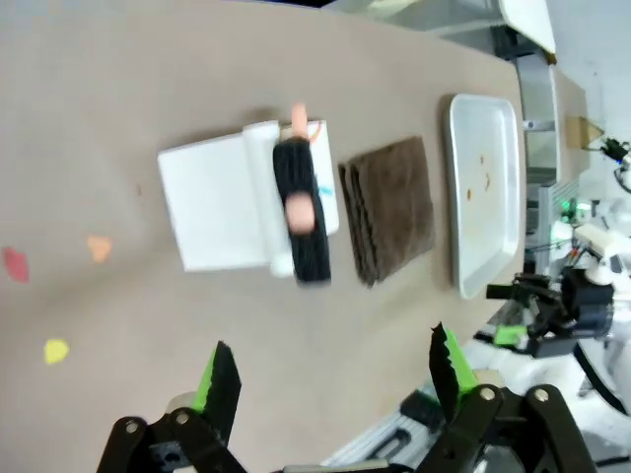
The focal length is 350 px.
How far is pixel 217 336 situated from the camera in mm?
335

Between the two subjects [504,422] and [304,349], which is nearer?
[504,422]

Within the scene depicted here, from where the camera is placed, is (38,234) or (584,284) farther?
(584,284)

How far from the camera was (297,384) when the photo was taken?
41.5 cm

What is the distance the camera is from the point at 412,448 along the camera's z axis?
915 millimetres

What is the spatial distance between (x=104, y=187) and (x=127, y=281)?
3.19 inches

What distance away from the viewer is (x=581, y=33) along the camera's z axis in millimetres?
2431

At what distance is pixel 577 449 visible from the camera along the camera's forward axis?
64 mm

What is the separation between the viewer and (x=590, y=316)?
1.084ft

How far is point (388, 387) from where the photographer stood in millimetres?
550

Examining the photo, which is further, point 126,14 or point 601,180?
point 601,180

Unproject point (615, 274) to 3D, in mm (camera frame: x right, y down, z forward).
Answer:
(364, 24, 335)

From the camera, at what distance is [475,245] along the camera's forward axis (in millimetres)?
672

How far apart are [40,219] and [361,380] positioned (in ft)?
1.475

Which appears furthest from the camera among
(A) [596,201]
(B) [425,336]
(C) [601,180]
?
(C) [601,180]

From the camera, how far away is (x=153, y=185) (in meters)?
0.273

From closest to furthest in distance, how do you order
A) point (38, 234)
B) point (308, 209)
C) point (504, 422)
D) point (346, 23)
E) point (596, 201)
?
point (504, 422), point (308, 209), point (38, 234), point (346, 23), point (596, 201)

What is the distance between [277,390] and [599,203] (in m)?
2.932

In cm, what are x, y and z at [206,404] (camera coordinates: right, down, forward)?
(-3.8, 4.9, 10.6)

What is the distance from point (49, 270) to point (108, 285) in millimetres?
54

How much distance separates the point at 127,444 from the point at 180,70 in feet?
0.958

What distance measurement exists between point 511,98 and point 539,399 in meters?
0.869

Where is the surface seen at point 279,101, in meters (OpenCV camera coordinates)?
(-0.043, -0.156, 0.338)
